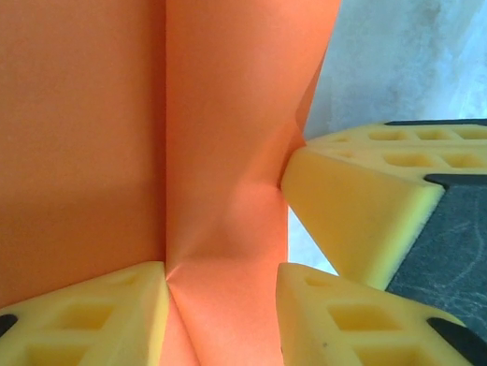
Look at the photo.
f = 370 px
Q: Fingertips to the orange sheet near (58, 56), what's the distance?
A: 6.5 cm
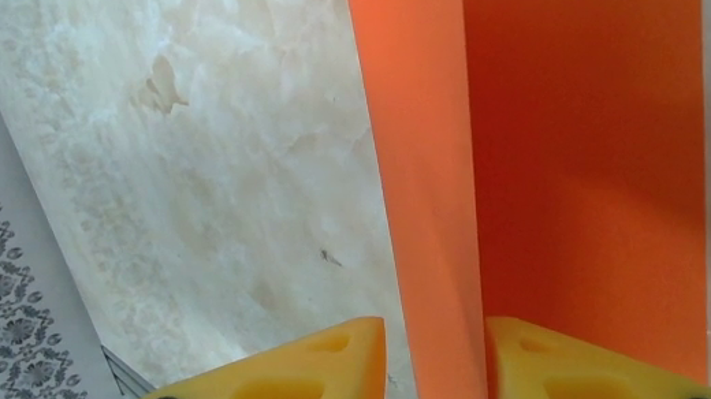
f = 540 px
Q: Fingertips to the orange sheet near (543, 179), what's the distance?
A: 4.3 cm
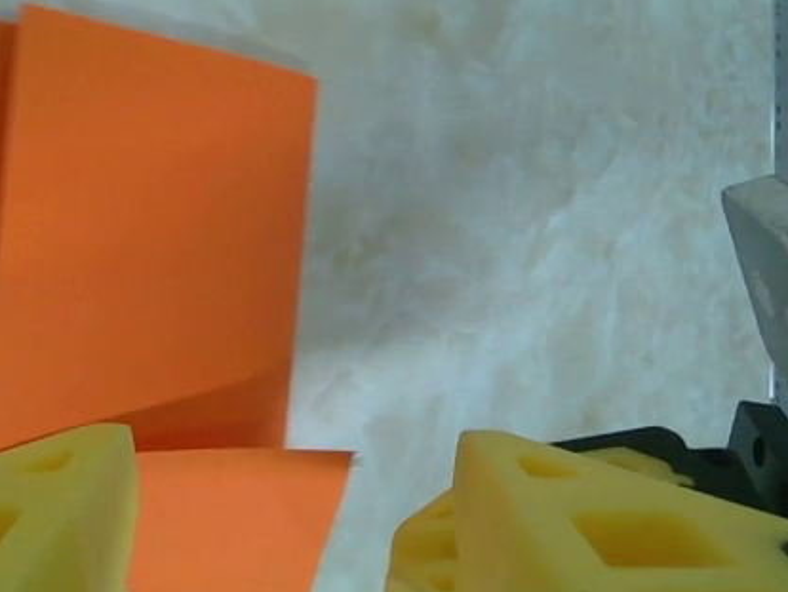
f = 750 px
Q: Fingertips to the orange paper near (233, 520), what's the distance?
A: 12.4 cm
